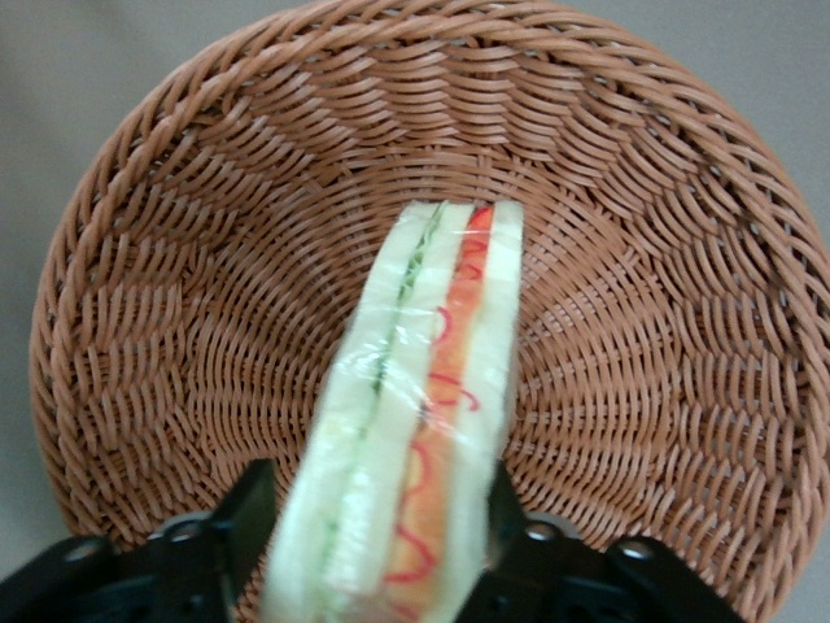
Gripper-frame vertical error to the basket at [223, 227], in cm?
It's 8.1 cm up in the gripper's frame.
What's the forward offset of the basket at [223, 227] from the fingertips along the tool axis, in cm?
The basket at [223, 227]: 6.1 cm.
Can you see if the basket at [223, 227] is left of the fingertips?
Yep.
